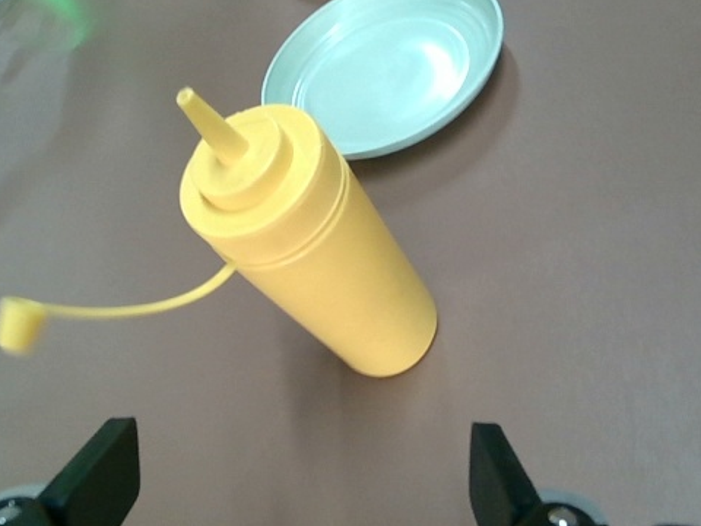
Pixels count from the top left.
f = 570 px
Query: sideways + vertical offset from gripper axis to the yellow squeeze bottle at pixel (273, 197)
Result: 0.014m left, 0.067m up
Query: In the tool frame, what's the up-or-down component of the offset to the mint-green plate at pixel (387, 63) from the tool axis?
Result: 0.160m up
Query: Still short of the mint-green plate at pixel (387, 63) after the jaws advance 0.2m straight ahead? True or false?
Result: true
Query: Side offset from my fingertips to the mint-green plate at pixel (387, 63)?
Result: 0.047m right
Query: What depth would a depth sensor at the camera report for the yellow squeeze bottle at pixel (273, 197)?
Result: 0.196m
